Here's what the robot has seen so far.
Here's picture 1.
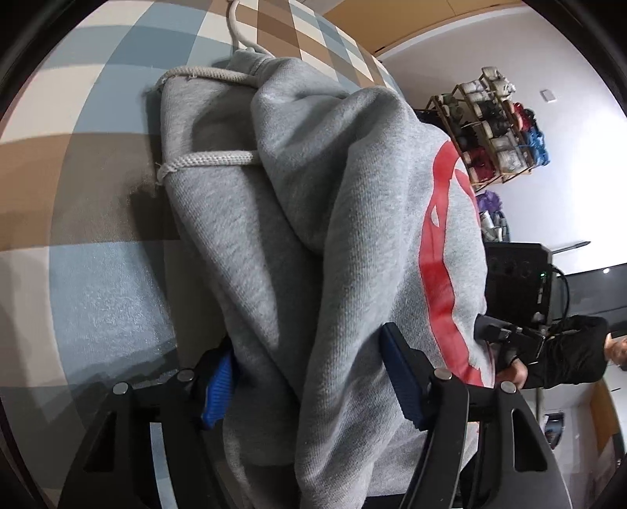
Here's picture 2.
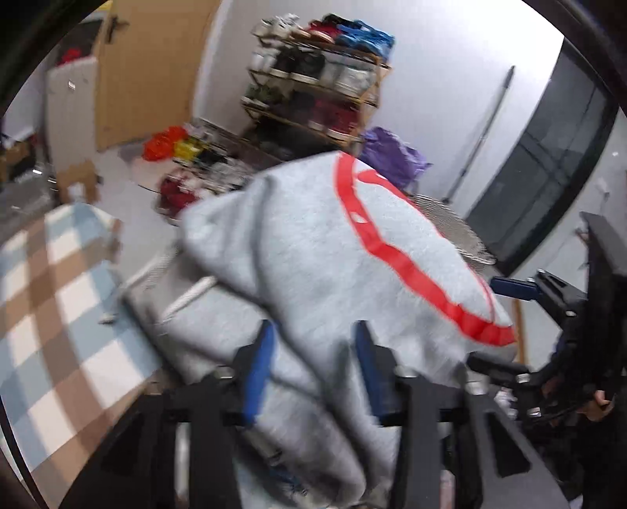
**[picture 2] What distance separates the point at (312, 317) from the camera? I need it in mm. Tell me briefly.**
Roughly 126 mm.

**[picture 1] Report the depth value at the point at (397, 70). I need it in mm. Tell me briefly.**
Looks like 1296 mm.

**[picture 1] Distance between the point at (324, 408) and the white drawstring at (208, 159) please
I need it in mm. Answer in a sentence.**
It's about 125 mm.

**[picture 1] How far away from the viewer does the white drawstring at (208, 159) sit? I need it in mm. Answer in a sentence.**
It's about 97 mm away.

